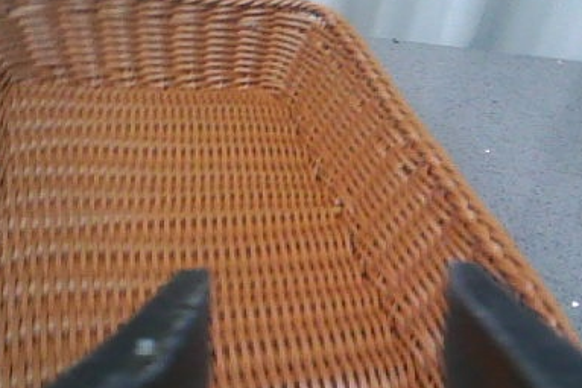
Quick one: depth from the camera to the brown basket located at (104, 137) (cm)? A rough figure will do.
41

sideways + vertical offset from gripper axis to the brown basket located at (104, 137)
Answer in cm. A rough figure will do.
left by 12 / down by 7

